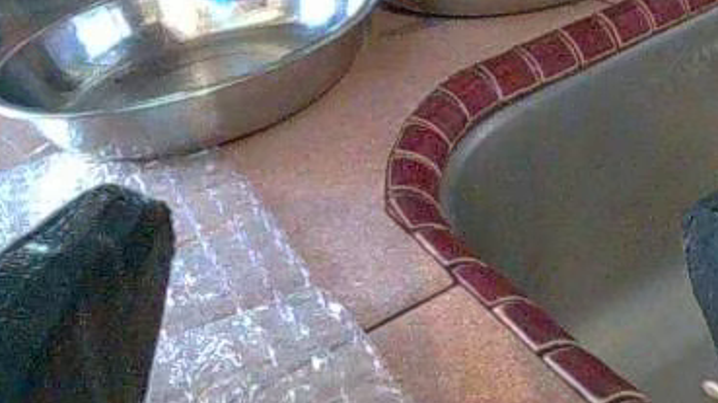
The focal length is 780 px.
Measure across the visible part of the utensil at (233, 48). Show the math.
True size ≈ 13.6 cm
Opposite edges: (15, 118), (375, 3)
Apparent size = √((375 - 15)² + (118 - 3)²) = 378 px
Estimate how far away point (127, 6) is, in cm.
37.0
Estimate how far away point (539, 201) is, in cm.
30.5
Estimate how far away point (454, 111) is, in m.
0.28
